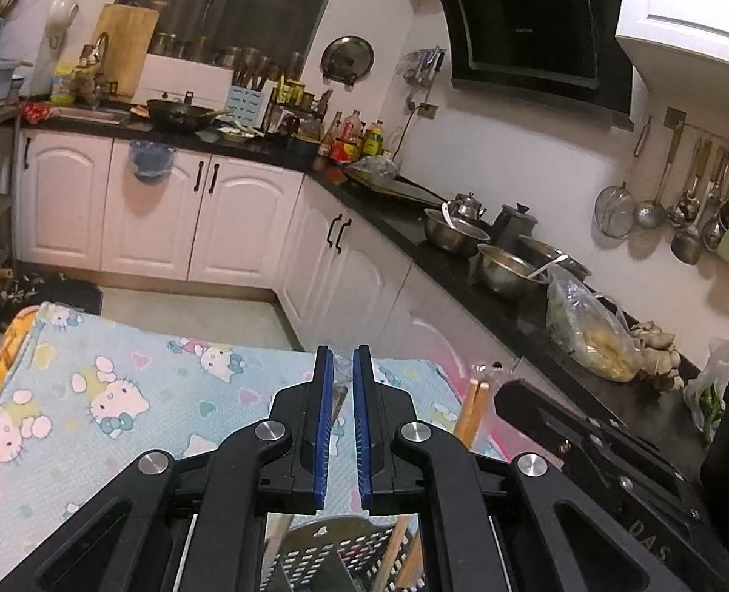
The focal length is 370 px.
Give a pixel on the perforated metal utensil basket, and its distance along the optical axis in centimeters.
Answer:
(336, 569), 24.9 centimeters

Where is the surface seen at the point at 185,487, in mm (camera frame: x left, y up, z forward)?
(35, -39, 62)

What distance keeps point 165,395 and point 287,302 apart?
117.5 centimetres

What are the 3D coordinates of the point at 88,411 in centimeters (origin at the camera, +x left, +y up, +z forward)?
(33.6, -15.1, 35.4)

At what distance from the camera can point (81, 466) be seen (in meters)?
0.291

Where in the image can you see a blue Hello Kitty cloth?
(99, 381)

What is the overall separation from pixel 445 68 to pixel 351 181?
0.877 metres

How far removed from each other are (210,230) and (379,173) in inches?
32.14

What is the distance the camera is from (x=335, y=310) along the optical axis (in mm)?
1256

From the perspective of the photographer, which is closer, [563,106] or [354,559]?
[354,559]

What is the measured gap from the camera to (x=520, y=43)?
1040mm

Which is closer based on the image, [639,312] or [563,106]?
[639,312]

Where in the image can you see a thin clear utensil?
(340, 378)

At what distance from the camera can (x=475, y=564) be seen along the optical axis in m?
0.045

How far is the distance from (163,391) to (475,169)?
1.408 m

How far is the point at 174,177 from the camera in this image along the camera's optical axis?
4.149 ft

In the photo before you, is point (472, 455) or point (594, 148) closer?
point (472, 455)

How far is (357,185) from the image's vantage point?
1328 millimetres

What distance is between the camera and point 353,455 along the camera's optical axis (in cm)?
48.5

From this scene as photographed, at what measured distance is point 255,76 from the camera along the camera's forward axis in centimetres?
165.9
